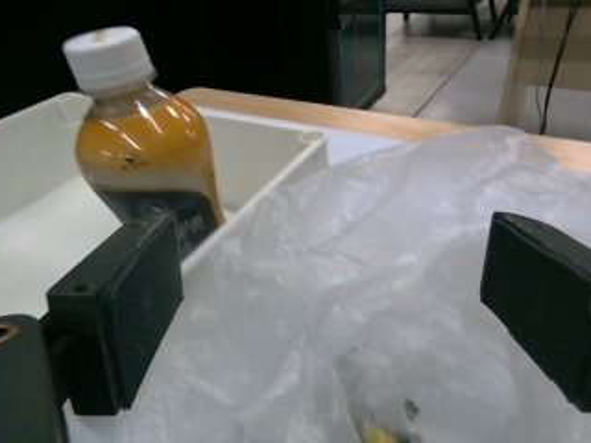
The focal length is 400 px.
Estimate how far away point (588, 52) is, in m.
1.180
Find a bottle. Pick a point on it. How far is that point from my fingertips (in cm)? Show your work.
Where the fingertips would meet: at (341, 244), depth: about 11.2 cm
Bottle: at (144, 165), depth: about 16.8 cm
Ahead = object depth - fingertip depth = 16.8 - 11.2 = 5.6 cm
Right of the fingertips: about -7.8 cm
Down from the fingertips: about -3.0 cm
Straight-line distance = sqrt(ahead^2 + right^2 + down^2) = sqrt(5.6^2 + (-7.8)^2 + (-3.0)^2) = 10.1 cm
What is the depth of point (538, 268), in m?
0.082
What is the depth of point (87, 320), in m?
0.064
